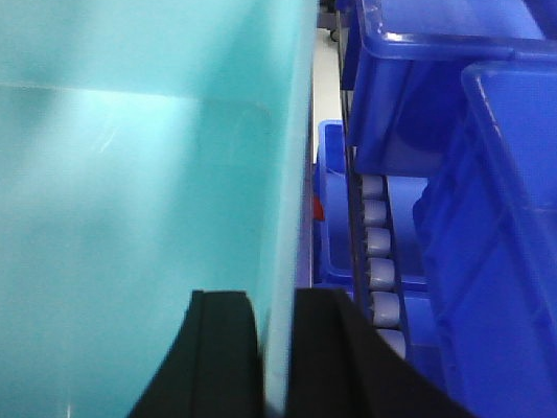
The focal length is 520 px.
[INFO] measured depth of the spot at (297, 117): 14.1 centimeters.
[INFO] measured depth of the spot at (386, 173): 53.5 centimeters.
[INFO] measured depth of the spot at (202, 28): 23.8 centimeters.
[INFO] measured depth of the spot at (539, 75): 40.0 centimeters.
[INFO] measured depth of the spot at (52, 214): 21.5 centimeters.
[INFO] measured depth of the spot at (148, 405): 7.9 centimeters.
